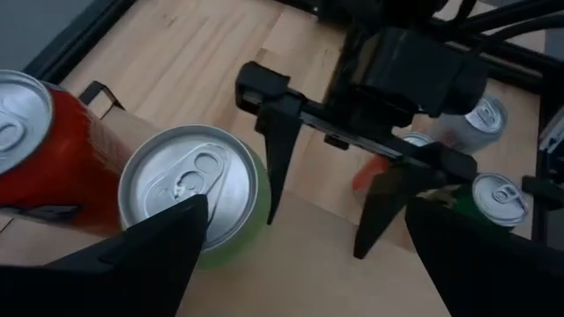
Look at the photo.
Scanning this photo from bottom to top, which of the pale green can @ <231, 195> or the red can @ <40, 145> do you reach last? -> the red can
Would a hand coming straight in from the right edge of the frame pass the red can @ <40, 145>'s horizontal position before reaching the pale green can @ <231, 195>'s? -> no
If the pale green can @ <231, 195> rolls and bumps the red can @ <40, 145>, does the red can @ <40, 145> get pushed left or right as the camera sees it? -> left
